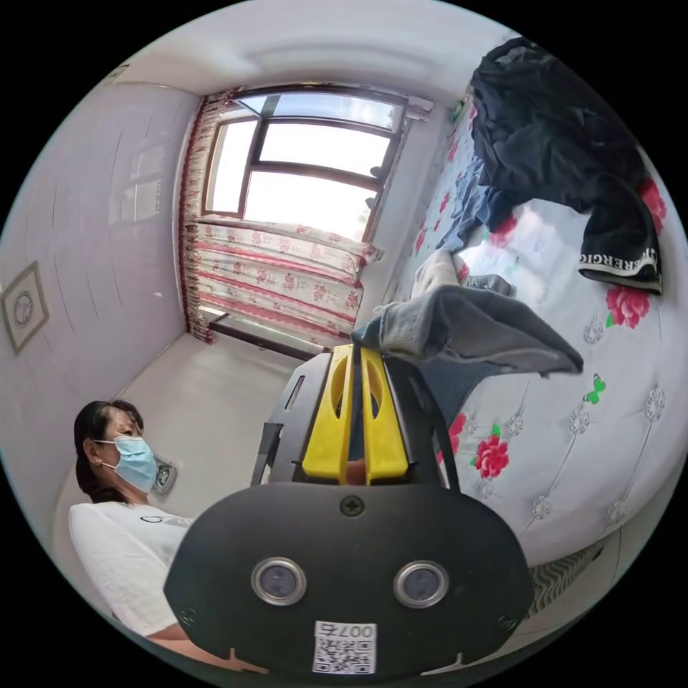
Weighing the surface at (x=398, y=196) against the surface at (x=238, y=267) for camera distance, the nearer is the surface at (x=398, y=196).
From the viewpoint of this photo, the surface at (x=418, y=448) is six centimetres away.
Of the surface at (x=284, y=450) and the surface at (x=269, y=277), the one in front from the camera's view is the surface at (x=284, y=450).
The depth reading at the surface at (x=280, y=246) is one hundred ninety-three centimetres.
